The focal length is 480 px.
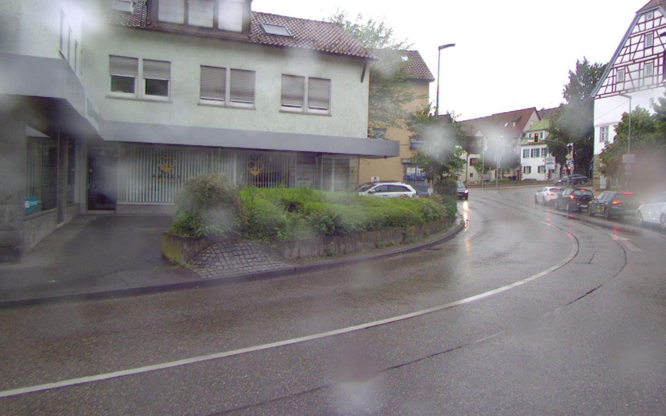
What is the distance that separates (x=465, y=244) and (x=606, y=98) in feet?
162

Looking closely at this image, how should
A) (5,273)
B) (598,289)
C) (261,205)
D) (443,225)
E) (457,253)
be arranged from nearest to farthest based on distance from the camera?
(598,289), (5,273), (261,205), (457,253), (443,225)

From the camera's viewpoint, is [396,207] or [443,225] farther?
[443,225]

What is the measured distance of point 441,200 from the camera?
18130 mm

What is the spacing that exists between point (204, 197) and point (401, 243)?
602cm

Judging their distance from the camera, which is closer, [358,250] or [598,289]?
[598,289]

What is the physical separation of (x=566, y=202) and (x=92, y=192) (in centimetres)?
2826

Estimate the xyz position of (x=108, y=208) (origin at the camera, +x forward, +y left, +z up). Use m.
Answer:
(17.61, 8.35, 0.00)

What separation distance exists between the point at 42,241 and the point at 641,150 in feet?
149

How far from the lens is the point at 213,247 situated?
9224 mm

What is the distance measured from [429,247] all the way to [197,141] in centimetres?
914

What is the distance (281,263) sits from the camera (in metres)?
9.82

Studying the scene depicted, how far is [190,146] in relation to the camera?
18812 millimetres

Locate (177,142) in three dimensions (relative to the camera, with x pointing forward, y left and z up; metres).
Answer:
(18.11, 5.96, 2.42)

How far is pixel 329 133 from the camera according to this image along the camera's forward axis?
19448 millimetres

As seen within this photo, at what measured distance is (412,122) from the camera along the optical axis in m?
19.2

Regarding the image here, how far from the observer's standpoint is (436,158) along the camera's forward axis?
1825 centimetres

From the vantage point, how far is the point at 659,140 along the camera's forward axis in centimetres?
3468

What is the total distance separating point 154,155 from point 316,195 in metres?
7.67

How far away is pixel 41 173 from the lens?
17356 millimetres

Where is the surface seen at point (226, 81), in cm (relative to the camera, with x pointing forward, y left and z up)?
(1871, 424, 482)

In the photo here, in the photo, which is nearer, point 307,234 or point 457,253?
point 307,234

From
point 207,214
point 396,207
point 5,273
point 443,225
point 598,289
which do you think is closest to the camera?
point 598,289
